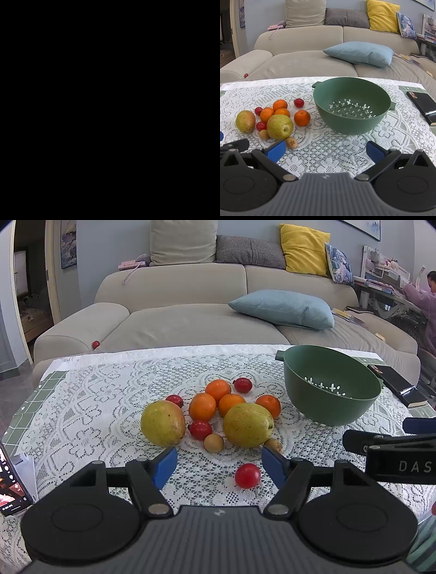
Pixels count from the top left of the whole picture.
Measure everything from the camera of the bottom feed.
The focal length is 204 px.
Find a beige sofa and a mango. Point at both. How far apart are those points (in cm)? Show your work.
Beige sofa: pixel (190, 310), depth ≈ 87.7 cm
Mango: pixel (163, 423), depth ≈ 25.2 cm
Offset in the image plane ≈ 46.0 cm
Depth offset = 87.7 − 25.2 = 62.5 cm
Distance = √(offset in the image plane² + depth offset²) = √(46.0² + 62.5²) = 77.6 cm
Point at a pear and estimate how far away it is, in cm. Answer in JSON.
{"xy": [248, 425], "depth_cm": 25.1}
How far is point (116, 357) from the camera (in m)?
0.523
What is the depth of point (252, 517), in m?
0.057
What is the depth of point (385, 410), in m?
0.354
